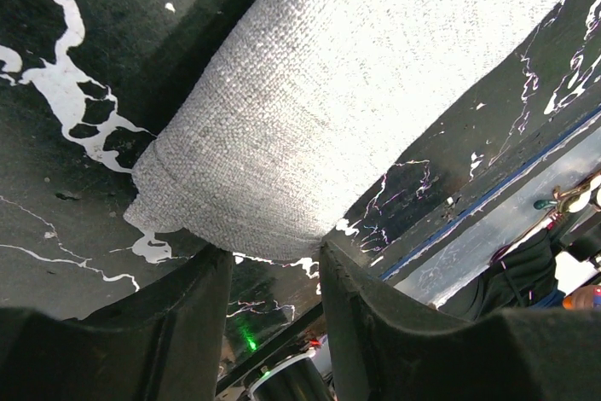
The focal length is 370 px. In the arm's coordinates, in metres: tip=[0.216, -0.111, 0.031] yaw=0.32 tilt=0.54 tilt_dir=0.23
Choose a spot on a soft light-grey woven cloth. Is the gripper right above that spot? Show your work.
Soft light-grey woven cloth: at (340, 68)
Going straight down, the gripper lands at: (253, 213)
Offset right in the image ≈ 0.015 m
Offset up in the image ≈ 0.078 m
Image right, in the arm's axes = (cos(yaw), sin(yaw)) = (cos(0.32), sin(0.32)) = (0.949, 0.315)
Image up, in the arm's axes = (-sin(yaw), cos(yaw)) = (-0.315, 0.949)
Move = offset right × image right + offset up × image up = 0.015 × (0.949, 0.315) + 0.078 × (-0.315, 0.949) = (-0.010, 0.079) m
New position = tip + move = (0.216, -0.111) + (-0.010, 0.079) = (0.206, -0.032) m
Length of the move = √((-0.010)² + 0.079²) = 0.080 m
Lined up (within 0.02 m)? 0.080 ≥ 0.02, so no
